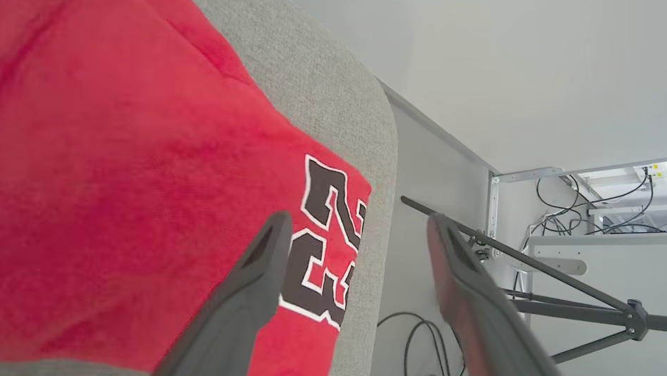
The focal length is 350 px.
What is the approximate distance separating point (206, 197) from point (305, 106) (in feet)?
0.35

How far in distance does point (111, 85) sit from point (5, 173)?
0.194 ft

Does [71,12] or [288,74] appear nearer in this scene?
[71,12]

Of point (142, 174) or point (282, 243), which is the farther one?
point (142, 174)

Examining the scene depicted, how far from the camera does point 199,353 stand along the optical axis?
0.07 meters

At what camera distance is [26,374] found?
150mm

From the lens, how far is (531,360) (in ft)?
0.20

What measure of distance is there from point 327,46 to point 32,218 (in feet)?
0.76

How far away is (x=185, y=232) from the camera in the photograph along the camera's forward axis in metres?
0.19

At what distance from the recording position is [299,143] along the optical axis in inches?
9.53

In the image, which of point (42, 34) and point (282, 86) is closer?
point (42, 34)

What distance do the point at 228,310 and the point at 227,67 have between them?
0.597 feet

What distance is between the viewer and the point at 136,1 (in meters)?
0.19

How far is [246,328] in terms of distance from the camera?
0.254 ft

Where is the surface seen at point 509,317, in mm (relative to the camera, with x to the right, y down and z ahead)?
(35, 25, 68)

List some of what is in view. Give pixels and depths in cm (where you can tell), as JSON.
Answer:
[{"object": "black tripod", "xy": [571, 308]}, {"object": "garment", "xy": [81, 189], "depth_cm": 16.6}]

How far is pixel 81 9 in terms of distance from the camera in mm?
171

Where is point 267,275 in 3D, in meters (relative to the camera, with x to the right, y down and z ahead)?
(-0.016, 0.021, 0.087)
